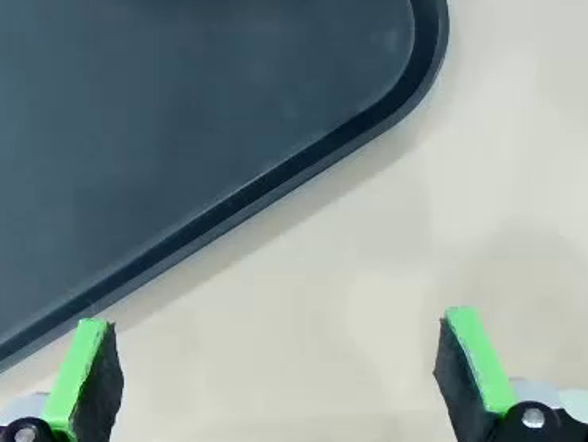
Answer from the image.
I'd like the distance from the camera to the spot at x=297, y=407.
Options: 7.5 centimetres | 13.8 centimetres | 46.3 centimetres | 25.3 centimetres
25.3 centimetres
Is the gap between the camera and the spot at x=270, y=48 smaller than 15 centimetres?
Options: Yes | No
No
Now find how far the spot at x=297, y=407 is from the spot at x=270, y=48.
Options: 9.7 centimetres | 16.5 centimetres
16.5 centimetres
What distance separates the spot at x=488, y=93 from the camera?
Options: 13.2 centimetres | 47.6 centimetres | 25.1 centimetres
25.1 centimetres
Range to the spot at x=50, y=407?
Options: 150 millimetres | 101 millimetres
101 millimetres
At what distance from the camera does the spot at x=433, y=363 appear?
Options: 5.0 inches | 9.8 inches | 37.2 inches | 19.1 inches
9.8 inches
